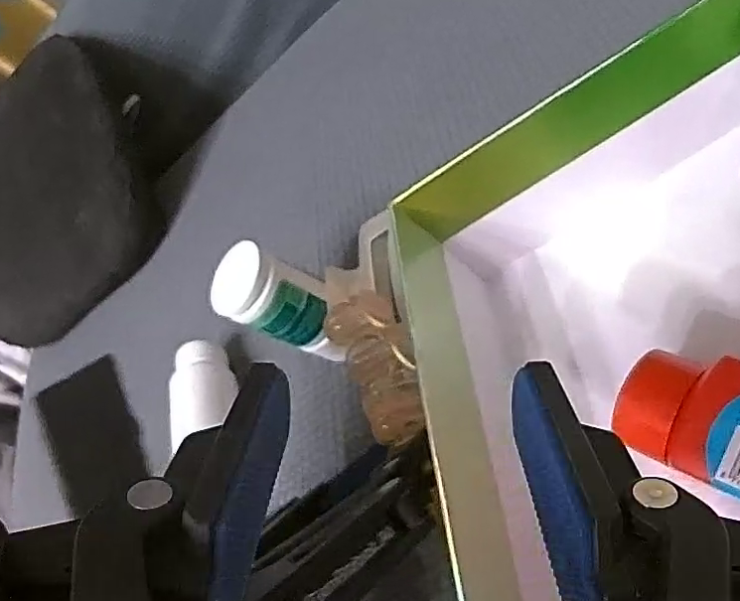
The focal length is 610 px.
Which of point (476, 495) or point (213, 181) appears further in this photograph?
point (213, 181)

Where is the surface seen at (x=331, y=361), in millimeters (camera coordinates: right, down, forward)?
(-21, 34, 341)

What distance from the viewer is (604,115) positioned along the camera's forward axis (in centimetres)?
20.7

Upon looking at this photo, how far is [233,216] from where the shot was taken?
1.612 feet

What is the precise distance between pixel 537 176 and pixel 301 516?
16.5 cm

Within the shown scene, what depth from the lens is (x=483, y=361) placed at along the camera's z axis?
9.07 inches

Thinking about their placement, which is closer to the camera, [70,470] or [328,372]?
[328,372]

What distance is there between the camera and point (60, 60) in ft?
1.789

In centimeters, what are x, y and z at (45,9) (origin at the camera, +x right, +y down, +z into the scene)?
(-63.3, -53.0, 96.1)

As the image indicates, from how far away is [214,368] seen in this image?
0.374 m

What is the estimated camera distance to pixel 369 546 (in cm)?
16.1

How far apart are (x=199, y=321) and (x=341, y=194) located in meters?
0.154

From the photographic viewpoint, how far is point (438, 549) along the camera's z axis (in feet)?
0.814

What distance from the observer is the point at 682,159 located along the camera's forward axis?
0.226m

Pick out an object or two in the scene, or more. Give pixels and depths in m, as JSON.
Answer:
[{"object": "black round cushion", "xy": [60, 196], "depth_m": 0.561}]

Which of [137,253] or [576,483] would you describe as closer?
[576,483]

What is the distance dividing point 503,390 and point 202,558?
17.0 centimetres

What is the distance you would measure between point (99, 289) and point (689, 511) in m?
0.618
